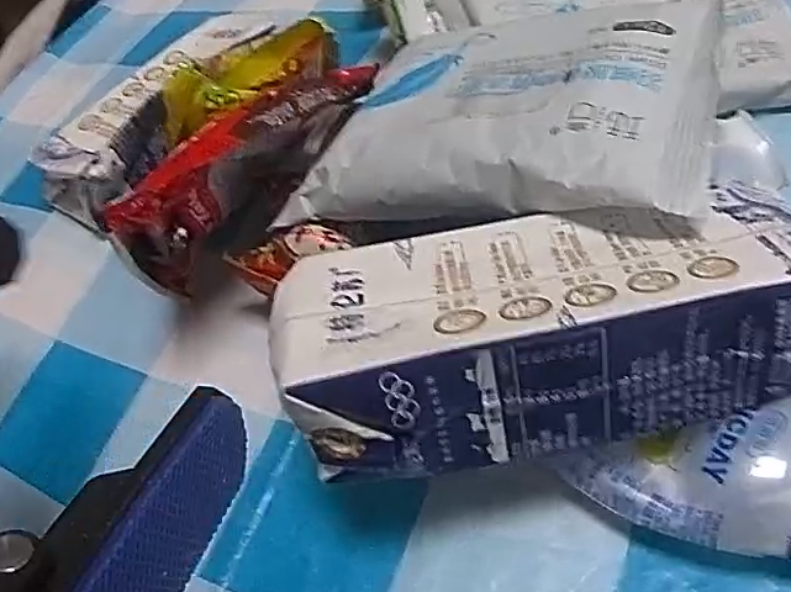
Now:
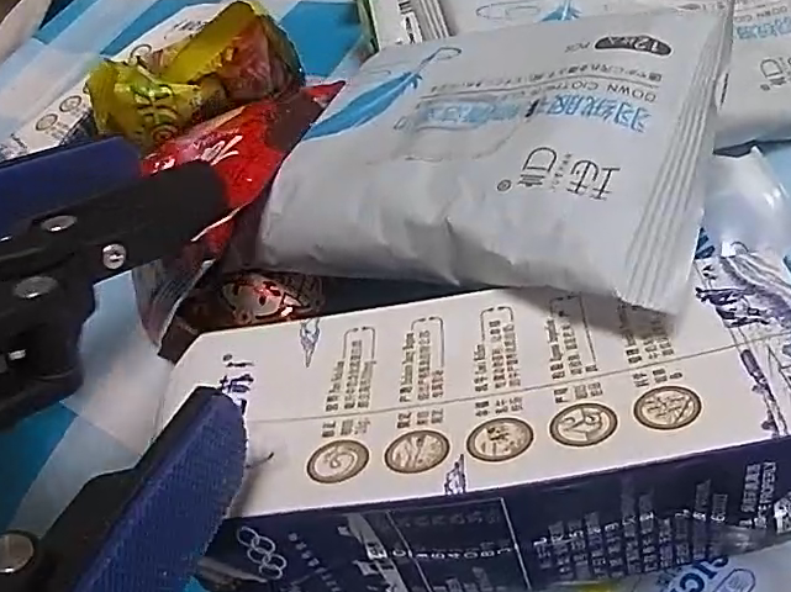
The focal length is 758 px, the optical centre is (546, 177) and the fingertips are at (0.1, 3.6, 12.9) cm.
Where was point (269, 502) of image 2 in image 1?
[407, 351]
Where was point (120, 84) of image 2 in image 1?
[194, 82]
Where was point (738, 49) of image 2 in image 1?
[724, 32]
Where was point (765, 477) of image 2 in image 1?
out of view
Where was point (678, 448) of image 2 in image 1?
[727, 287]
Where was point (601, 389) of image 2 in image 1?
[658, 262]
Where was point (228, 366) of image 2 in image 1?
[337, 275]
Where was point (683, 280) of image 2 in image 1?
[702, 198]
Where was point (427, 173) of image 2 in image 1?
[487, 126]
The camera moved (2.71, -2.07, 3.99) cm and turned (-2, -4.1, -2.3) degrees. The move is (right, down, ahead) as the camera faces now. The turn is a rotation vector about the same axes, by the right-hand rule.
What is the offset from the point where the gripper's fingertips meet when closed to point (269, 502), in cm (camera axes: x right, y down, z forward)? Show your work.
Same point in image 1: (407, 351)
Lens distortion: too large to triangulate
Estimated depth ~ 11.1 cm
Right of the camera ~ -4.6 cm
Down from the camera ~ 5.4 cm
Offset = (right, down, depth) - fingertips = (-4.6, 5.4, 11.1) - (0.1, 3.6, 12.9) = (-4.7, 1.8, -1.8) cm
Between the fingers? maybe
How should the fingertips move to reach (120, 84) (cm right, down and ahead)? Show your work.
Same point in image 1: (194, 82)
Lens distortion: too large to triangulate
Estimated depth ~ 21.8 cm
Right of the camera ~ -13.9 cm
Down from the camera ~ -3.0 cm
Offset = (right, down, depth) - fingertips = (-13.9, -3.0, 21.8) - (0.1, 3.6, 12.9) = (-14.0, -6.6, 8.9) cm
Between the fingers? no
